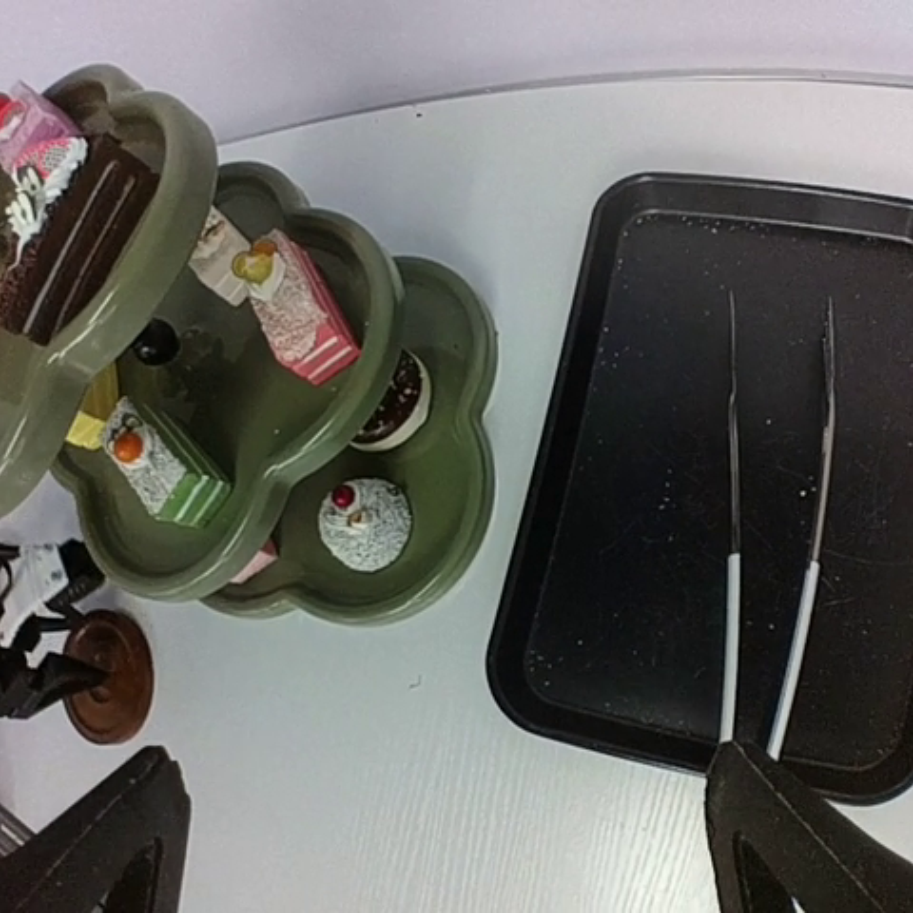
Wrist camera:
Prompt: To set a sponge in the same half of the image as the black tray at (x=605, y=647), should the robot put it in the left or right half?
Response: right

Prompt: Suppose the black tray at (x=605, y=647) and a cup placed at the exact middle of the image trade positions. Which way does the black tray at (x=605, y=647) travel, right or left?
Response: left

